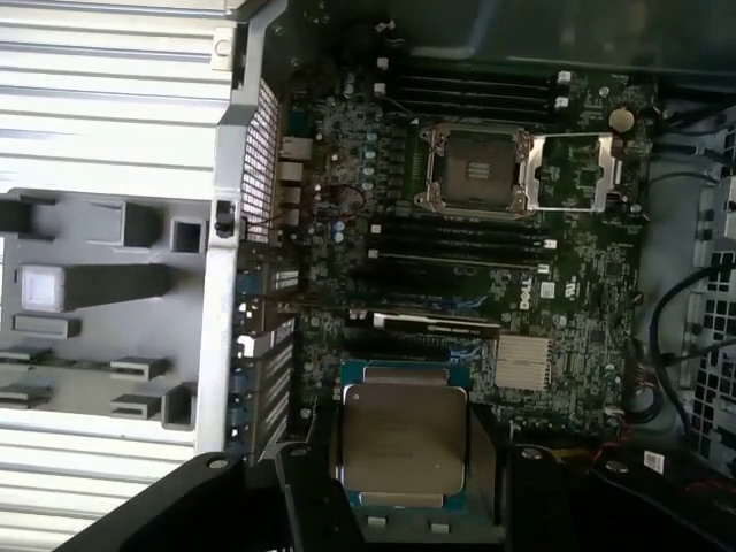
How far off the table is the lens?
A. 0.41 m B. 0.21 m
A. 0.41 m
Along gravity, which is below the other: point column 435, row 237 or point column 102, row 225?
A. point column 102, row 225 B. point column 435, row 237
A. point column 102, row 225
